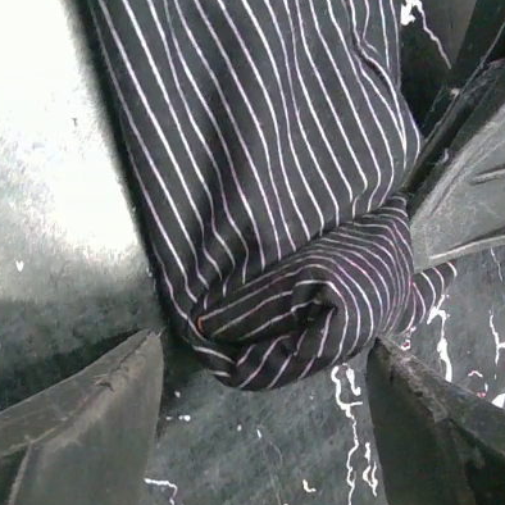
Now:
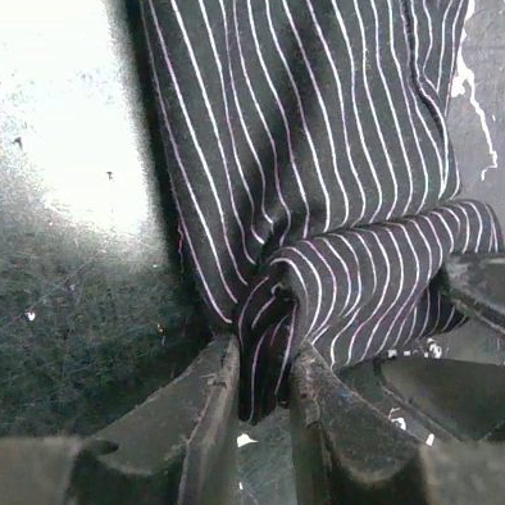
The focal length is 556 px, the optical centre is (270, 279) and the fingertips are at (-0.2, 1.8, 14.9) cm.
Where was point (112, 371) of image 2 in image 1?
[107, 317]
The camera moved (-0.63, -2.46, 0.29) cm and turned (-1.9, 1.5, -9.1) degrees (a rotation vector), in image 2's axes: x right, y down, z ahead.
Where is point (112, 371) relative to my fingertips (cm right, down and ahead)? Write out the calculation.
In image 1: (107, 317)
Lens distortion: small
Without the rotation = (107, 317) rotated by (1.9, -1.5, 9.1) degrees = (89, 271)
Parallax in y = 271 − 371 = -100 px
Pixels from centre = 271 − 279 = -8 px
Depth = (focal length × move down − pixels from centre × move ahead) ÷ parallax = (556 × (-2.46) − (-8) × 0.29) ÷ (-100) = (-1367.76 − (-2.32)) ÷ (-100) = -1365.44 ÷ (-100) = 13.7 cm
Right of the camera = (x − centre x) × depth ÷ focal length = (112 − 270) × 13.7 ÷ 556 = -3.9 cm
Down from the camera = (y − centre y) × depth ÷ focal length = (371 − 279) × 13.7 ÷ 556 = 2.3 cm
Offset = (right, down, depth) − fingertips = (-3.9, 2.3, 13.7) − (-0.2, 1.8, 14.9) = (-3.7, 0.5, -1.2) cm
Between the fingers? maybe
